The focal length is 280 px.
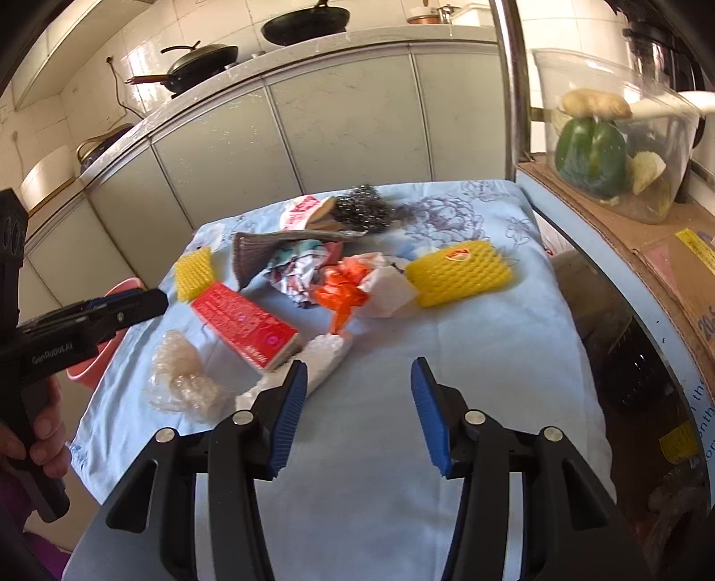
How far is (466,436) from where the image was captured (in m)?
0.070

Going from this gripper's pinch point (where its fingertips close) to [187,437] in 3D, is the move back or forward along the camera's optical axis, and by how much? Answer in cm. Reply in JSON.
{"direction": "back", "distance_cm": 6.2}

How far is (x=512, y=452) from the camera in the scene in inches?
2.47

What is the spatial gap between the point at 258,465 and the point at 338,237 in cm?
21.4

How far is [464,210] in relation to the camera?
0.281m

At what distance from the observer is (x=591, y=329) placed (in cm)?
36.3

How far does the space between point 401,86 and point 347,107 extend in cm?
16.0

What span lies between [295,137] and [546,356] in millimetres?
753

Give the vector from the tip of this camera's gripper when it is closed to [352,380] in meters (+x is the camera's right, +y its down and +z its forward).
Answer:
(-0.005, 0.022, 0.054)

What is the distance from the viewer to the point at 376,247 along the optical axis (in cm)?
28.4

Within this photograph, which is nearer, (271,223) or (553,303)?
(553,303)

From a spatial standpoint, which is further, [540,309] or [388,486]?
[540,309]

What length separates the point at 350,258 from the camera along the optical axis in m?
0.202

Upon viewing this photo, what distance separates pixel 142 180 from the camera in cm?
62.2

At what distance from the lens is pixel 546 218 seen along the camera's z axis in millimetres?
274

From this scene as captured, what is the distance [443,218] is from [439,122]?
570 mm

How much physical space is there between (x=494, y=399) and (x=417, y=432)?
0.171 ft

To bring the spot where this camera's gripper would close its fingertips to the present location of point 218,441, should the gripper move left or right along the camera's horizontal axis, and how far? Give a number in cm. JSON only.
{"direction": "left", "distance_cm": 4.1}

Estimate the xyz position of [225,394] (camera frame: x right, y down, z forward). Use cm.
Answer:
(-10.3, 7.6, 18.4)

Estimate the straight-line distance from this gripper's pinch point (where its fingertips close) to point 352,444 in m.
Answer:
0.059

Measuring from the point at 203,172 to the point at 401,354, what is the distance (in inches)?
31.44

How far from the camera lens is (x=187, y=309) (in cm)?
28.4

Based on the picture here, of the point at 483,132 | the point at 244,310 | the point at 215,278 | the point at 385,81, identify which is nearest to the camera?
the point at 244,310

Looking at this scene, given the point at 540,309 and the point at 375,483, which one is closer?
the point at 375,483

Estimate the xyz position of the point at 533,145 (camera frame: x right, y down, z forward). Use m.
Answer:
(0.254, -0.218, 0.297)

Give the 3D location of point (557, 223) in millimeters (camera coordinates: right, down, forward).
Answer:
(234, -85, 255)

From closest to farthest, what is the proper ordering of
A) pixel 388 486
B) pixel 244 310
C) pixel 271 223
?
pixel 388 486, pixel 244 310, pixel 271 223
